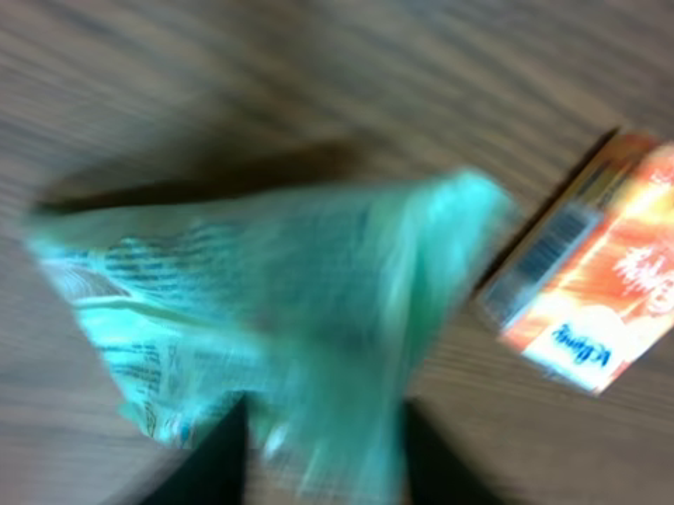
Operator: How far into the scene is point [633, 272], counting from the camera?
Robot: Around 14 centimeters
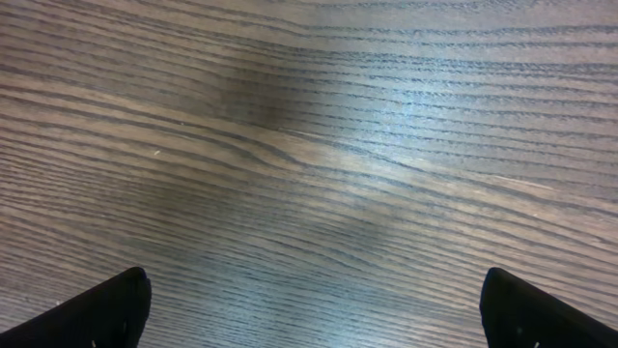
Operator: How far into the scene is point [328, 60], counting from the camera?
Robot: Around 15 centimeters
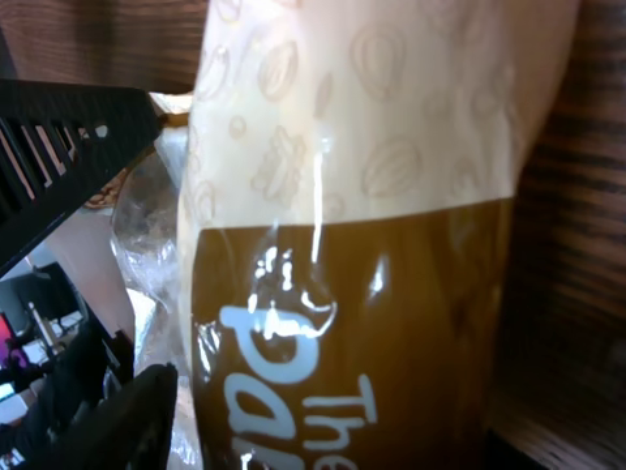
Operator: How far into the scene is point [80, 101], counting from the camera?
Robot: Around 11 centimeters
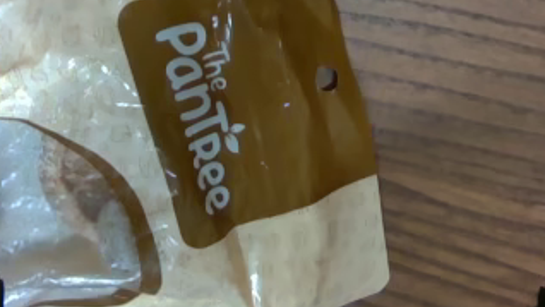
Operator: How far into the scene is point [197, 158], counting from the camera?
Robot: Around 15 centimeters
